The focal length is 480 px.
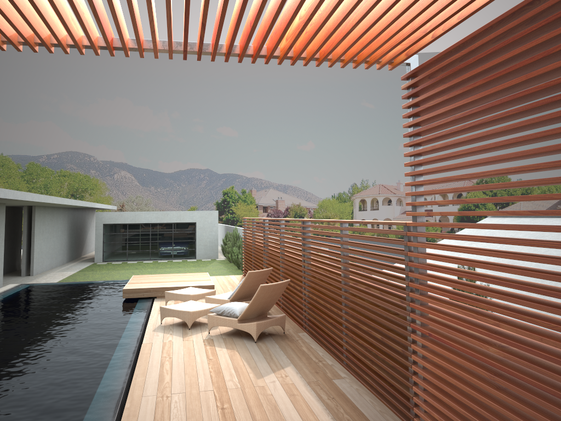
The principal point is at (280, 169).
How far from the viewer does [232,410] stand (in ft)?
14.9

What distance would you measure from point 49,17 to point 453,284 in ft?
10.9

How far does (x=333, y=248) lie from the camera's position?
6157 mm

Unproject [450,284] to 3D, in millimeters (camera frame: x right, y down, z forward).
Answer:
(1232, 831, 3517)

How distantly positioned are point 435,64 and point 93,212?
3479 centimetres

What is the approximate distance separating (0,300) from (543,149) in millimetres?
11622

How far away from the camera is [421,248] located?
13.4ft

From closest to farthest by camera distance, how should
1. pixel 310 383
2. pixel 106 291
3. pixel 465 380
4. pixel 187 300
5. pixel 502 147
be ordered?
pixel 502 147
pixel 465 380
pixel 310 383
pixel 187 300
pixel 106 291

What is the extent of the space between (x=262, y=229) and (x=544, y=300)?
8.75 m

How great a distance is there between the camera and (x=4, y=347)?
692 cm

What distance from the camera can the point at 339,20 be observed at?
3.20 meters

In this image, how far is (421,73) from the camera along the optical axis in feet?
13.5

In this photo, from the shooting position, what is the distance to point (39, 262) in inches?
843

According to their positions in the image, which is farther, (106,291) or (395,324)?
(106,291)

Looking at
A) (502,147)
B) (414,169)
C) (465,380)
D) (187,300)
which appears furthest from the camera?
(187,300)

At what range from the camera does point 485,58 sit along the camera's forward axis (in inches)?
125

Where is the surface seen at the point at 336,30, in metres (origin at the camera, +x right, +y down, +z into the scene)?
(0.39, -0.96, 3.34)

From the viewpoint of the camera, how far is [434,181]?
3.74 m

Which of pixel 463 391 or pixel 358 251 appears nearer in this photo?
pixel 463 391

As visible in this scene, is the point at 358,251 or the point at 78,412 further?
the point at 358,251

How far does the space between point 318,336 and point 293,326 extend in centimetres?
116

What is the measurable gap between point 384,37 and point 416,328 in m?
2.36

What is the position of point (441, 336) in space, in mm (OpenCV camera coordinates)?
(1221, 1263, 3663)
